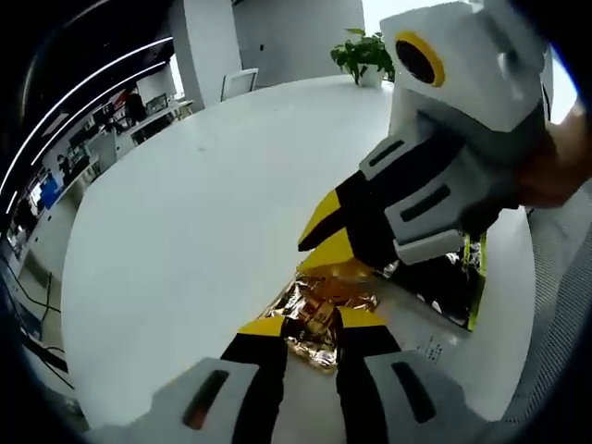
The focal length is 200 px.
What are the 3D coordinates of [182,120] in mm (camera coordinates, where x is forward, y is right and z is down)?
(701, -548, -466)

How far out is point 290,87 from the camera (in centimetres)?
85.5

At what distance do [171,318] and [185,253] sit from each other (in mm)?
69

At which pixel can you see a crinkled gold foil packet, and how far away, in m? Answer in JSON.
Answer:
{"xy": [315, 310], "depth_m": 0.124}

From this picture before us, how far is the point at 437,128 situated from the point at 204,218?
0.748 ft

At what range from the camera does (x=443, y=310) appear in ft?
0.345

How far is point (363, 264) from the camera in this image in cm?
9.4

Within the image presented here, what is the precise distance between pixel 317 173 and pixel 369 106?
0.387 meters

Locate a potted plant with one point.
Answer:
(365, 55)

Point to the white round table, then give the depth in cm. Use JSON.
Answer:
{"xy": [203, 213], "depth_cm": 21.2}

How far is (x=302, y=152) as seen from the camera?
284mm

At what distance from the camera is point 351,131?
12.91 inches

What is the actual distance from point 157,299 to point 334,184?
8.85 inches

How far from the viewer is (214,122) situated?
1.670 ft

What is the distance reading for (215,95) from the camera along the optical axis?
2097mm

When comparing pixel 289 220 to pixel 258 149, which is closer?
pixel 289 220

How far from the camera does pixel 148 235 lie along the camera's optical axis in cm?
19.7

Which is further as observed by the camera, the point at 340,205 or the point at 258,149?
the point at 258,149

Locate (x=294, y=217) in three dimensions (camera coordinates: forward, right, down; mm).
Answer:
(190, -6, -3)

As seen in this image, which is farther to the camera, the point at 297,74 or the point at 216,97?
the point at 297,74
